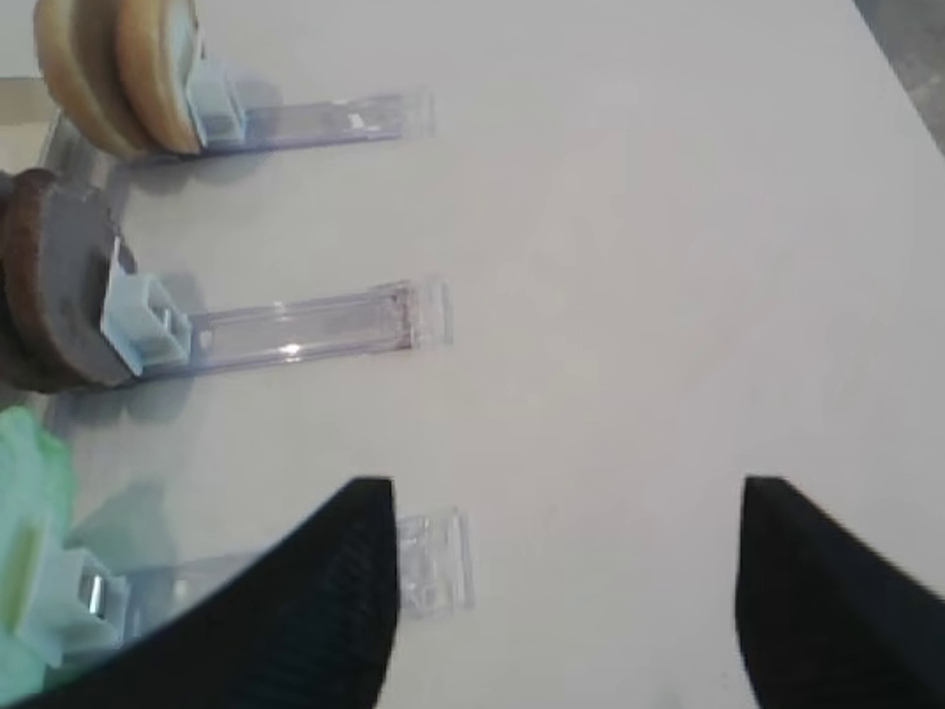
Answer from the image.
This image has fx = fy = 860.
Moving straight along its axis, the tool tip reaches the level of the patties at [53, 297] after 208 mm.
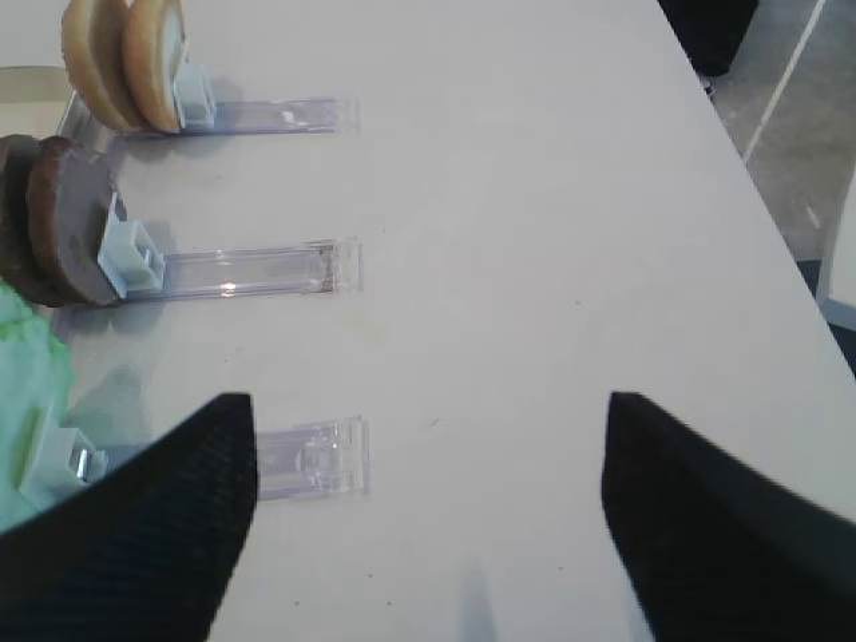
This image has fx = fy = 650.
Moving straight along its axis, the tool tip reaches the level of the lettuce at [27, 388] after 150 mm.
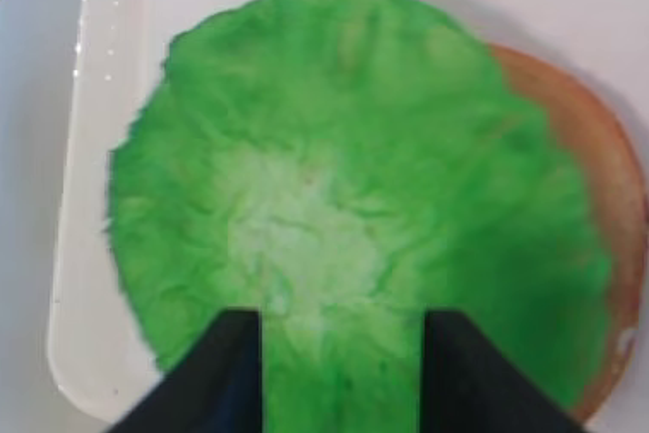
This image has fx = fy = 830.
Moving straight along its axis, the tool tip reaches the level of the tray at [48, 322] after 122 mm.
